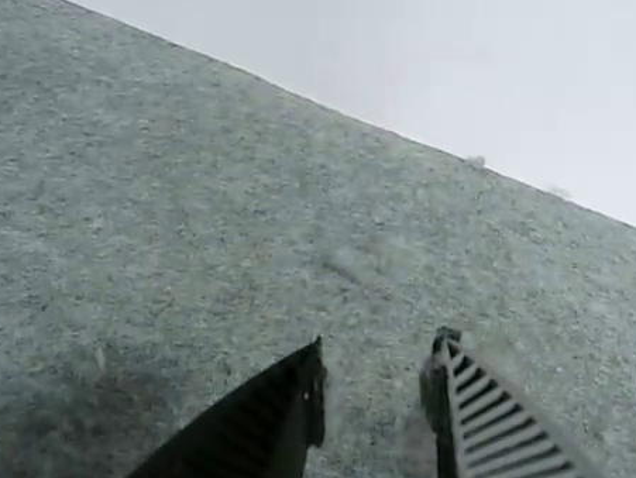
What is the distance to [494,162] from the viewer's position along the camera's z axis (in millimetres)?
446

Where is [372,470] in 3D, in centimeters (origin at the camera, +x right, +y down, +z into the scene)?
(2.1, 8.7, 23.5)

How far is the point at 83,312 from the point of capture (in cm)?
26.5

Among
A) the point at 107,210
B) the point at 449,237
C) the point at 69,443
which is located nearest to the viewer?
the point at 69,443

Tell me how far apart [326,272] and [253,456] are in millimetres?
222

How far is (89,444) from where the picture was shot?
220 millimetres

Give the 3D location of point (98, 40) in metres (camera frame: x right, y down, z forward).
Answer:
(-0.151, -0.137, 0.458)

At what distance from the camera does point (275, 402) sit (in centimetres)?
11.3

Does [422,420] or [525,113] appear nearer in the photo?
[422,420]

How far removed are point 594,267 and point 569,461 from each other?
0.322 metres

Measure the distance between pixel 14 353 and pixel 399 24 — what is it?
0.303 meters

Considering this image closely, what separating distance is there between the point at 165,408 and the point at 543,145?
31.0cm

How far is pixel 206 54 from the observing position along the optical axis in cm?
47.9

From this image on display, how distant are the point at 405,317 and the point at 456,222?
10.1cm

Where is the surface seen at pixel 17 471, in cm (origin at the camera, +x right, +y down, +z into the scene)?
(-9.6, 7.4, 20.8)

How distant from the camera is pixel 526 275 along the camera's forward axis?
357mm

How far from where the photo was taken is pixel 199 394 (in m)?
0.246

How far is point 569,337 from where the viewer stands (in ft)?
1.057

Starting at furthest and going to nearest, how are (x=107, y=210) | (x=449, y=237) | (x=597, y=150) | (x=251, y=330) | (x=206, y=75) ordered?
(x=206, y=75), (x=597, y=150), (x=449, y=237), (x=107, y=210), (x=251, y=330)

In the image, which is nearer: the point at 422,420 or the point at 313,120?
the point at 422,420

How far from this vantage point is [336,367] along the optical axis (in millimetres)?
271

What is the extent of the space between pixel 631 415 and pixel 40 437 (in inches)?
9.86

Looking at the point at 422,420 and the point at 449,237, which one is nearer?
the point at 422,420
